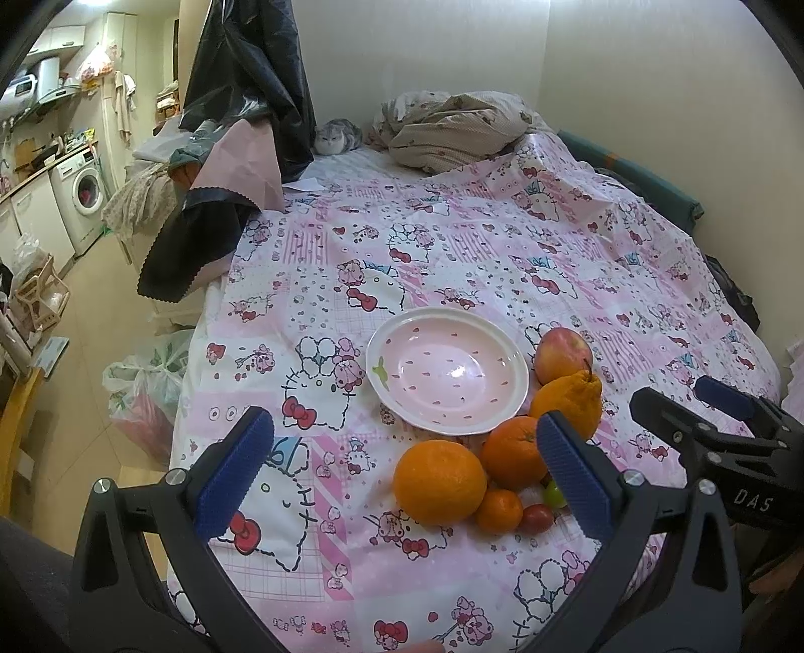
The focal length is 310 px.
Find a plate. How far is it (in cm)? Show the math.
Location: (447, 370)
Endpoints: (368, 346), (526, 394)
Size in pixels = √((526 − 368)² + (394 − 346)²) = 165 px
True size ≈ 19.9 cm
Distance from the camera = focal length × true size ÷ size in pixels = 310 × 19.9 ÷ 165 = 37.4 cm
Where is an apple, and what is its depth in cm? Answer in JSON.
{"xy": [562, 352], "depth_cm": 34.6}
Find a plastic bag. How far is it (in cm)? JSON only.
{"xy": [143, 384], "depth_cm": 54.7}
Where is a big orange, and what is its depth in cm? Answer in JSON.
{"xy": [439, 479], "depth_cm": 22.3}
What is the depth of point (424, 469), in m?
0.231
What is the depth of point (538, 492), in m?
0.258
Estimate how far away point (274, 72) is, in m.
0.595
